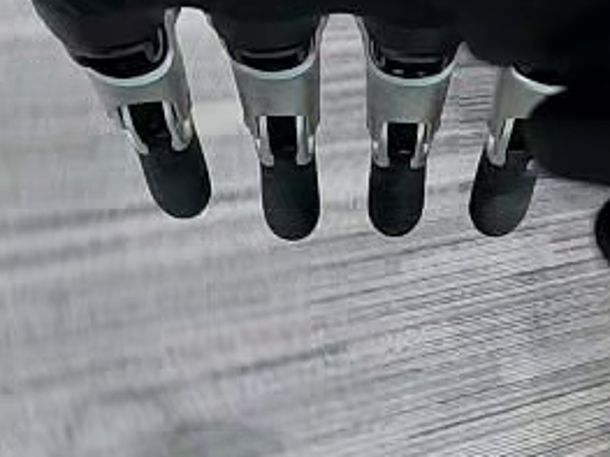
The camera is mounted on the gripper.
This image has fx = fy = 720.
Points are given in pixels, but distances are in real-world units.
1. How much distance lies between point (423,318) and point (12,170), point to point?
37.0 cm
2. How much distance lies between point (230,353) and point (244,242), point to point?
10.4 cm
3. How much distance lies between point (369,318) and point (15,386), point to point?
29.4 cm
